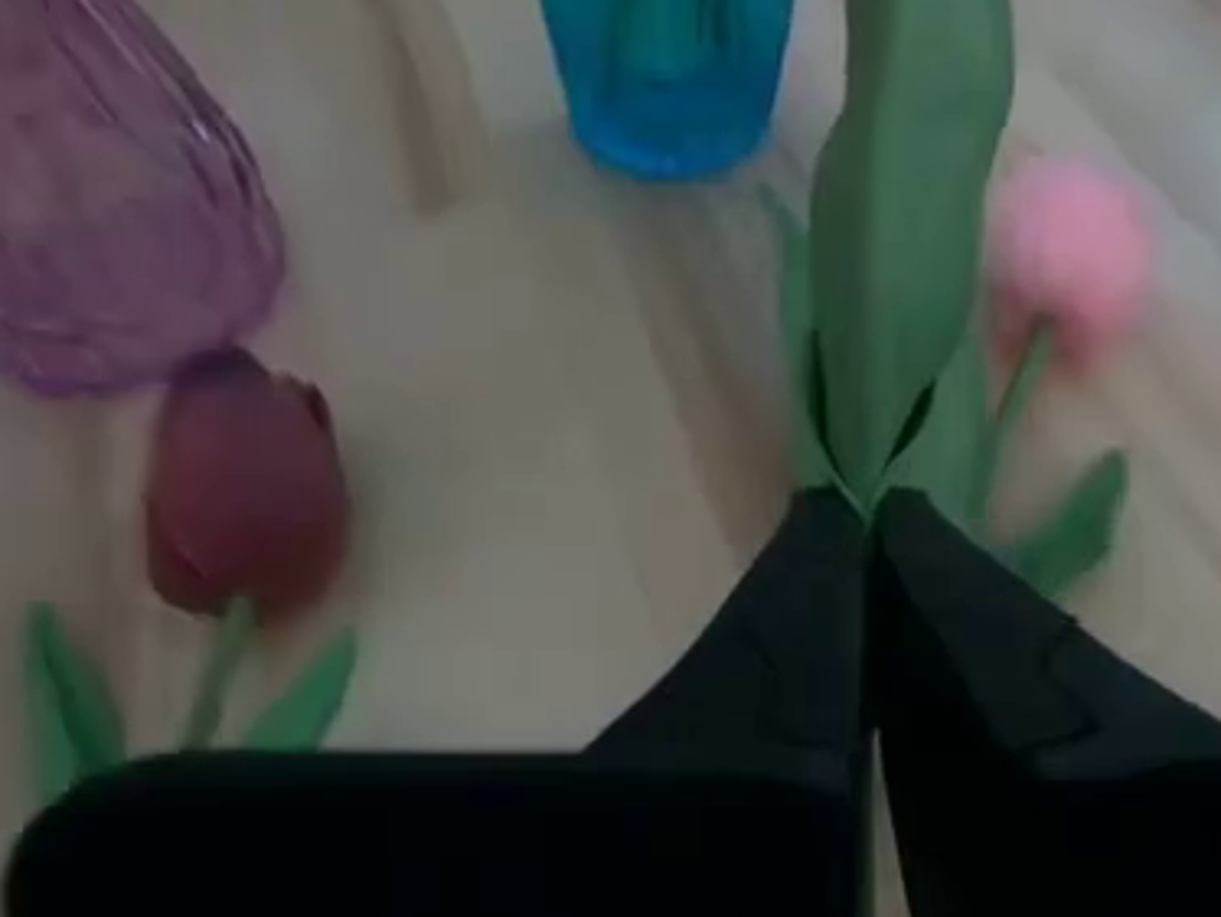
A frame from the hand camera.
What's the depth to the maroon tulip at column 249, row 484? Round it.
~7 inches
